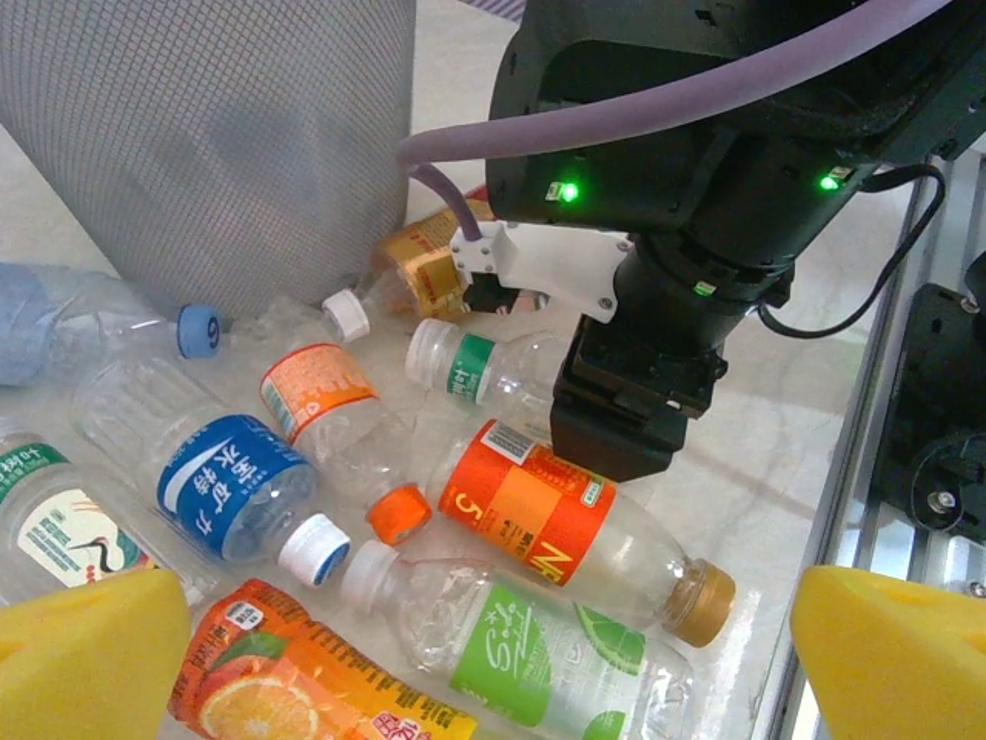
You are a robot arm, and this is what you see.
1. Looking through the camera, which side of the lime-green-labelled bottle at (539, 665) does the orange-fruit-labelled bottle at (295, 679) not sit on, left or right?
right
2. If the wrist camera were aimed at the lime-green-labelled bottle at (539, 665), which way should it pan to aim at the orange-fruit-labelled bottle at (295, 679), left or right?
left
